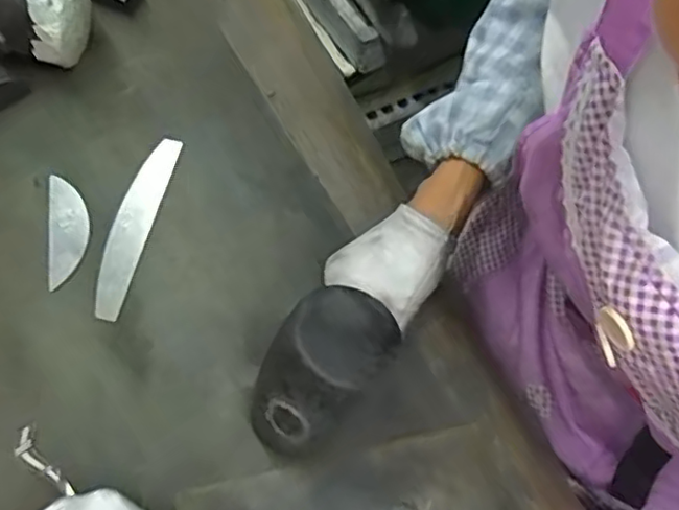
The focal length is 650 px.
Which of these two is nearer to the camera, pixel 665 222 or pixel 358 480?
pixel 665 222

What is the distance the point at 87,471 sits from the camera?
431 mm

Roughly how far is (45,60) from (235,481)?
377mm

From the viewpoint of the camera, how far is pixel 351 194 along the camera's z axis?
1.736 feet

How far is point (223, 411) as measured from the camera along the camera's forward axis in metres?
0.46

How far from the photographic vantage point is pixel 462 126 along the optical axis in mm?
430

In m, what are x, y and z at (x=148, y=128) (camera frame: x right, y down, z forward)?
(-0.161, -0.107, 0.549)

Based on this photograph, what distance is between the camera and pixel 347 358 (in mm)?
347

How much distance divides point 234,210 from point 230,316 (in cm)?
9.0

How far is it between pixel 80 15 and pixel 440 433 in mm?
438

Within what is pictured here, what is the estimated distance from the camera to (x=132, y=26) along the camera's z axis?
1.952 feet

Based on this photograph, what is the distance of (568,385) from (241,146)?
1.038ft

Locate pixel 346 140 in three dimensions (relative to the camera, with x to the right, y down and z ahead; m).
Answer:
(0.006, -0.096, 0.548)

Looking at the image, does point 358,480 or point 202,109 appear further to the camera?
point 202,109

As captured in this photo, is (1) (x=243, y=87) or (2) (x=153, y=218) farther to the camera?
(1) (x=243, y=87)

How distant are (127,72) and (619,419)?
0.48 meters

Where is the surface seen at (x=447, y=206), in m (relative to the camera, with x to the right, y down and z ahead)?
(0.071, -0.032, 0.429)

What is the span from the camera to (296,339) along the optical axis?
1.138 feet

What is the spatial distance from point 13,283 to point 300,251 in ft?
0.72

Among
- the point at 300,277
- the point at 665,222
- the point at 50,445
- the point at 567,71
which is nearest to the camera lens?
the point at 665,222

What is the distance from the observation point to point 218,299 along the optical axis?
482 mm

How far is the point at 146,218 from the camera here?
50.9 cm

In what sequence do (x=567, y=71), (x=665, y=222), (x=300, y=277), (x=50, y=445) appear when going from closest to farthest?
(x=665, y=222) < (x=567, y=71) < (x=50, y=445) < (x=300, y=277)
